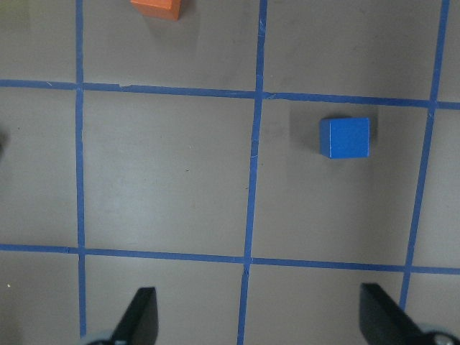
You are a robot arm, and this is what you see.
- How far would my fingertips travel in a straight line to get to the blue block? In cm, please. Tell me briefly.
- About 30cm.
